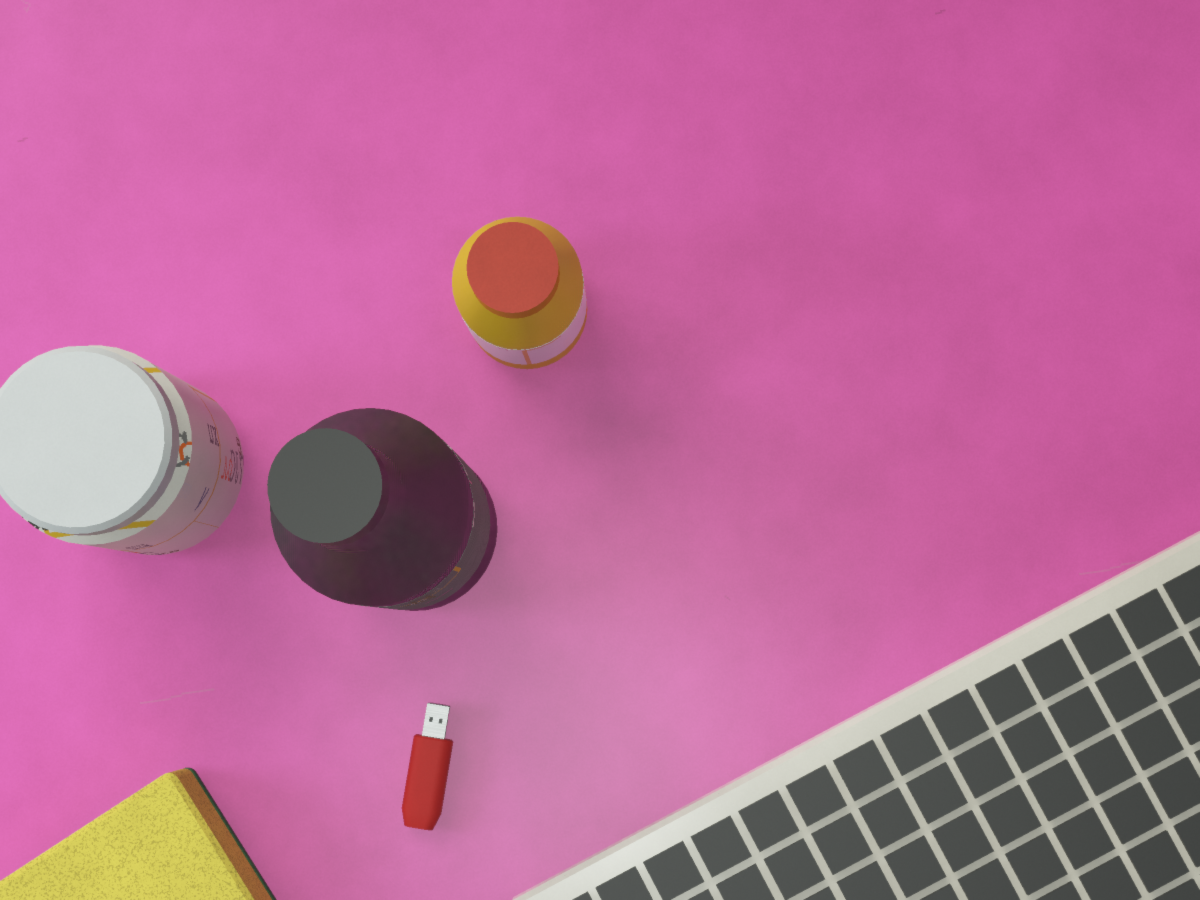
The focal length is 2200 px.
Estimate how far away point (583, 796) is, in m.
0.79
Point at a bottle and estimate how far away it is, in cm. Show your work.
Location: (521, 292)
Opposite edges: (464, 321), (579, 263)
Apparent span = sqrt((579 - 464)^2 + (321 - 263)^2) = 129 px
Physical span: about 4.3 cm
Distance from the camera = focal length * physical span / apparent span = 2200 * 4.3 / 129 = 73.3 cm
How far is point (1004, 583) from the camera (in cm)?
79.6
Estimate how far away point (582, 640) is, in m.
0.80
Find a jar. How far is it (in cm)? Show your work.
Location: (116, 452)
Opposite edges: (103, 547), (134, 354)
Apparent span = sqrt((134 - 103)^2 + (547 - 354)^2) = 195 px
Physical span: about 6.3 cm
Distance from the camera = focal length * physical span / apparent span = 2200 * 6.3 / 195 = 71.1 cm
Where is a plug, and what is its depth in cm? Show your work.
Location: (428, 770)
Opposite edges: (418, 828), (439, 704)
Apparent span = sqrt((439 - 418)^2 + (828 - 704)^2) = 126 px
Physical span: about 4.5 cm
Distance from the camera = focal length * physical span / apparent span = 2200 * 4.5 / 126 = 78.6 cm
